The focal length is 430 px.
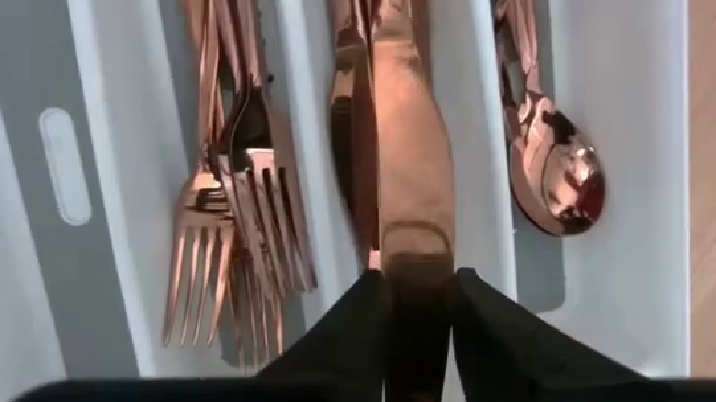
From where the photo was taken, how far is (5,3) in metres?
0.15

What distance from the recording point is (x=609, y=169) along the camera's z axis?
16.4 cm

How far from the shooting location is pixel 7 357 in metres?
0.15

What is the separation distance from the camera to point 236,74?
0.516ft

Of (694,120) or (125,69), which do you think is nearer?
(125,69)

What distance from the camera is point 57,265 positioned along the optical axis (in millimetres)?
156

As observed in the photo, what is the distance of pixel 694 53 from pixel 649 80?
73 millimetres

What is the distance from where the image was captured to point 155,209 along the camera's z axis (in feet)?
0.49

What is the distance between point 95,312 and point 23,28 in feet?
0.34

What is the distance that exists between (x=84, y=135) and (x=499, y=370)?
6.29 inches

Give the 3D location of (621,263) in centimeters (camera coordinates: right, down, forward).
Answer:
(10.3, 2.5, 16.3)

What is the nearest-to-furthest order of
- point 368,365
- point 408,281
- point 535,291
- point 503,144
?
point 368,365
point 408,281
point 503,144
point 535,291

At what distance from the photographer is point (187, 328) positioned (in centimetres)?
15.1

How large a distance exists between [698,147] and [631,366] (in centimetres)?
11.2

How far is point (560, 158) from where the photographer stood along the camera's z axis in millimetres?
162

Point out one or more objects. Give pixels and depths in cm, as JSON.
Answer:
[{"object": "copper knife", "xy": [401, 173], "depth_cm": 9.2}]

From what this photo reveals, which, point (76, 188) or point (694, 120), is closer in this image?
point (76, 188)

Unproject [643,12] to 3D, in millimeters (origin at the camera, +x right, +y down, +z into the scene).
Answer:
(97, -64, 143)
